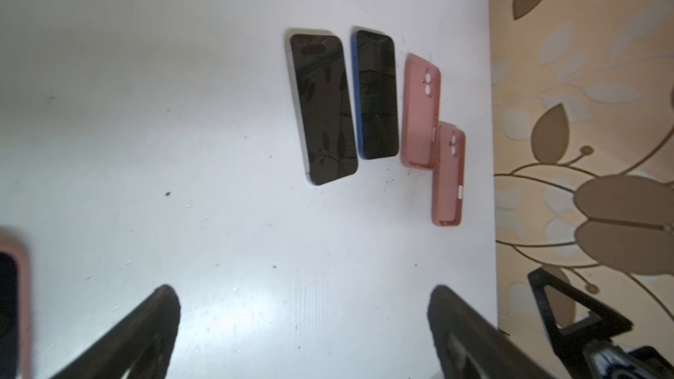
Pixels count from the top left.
### Moving the gripper 400 millimetres ahead, are its fingertips left short of the silver phone at pixel (322,107)?
[A] Yes [B] No
B

### With fingertips that can travel 100 millimetres in a straight line, would the gripper manage to reach the blue phone at pixel (376,95)?
[A] No [B] Yes
A

### Would the gripper be described as being to the right of the silver phone at pixel (322,107)?
[A] Yes [B] No
B

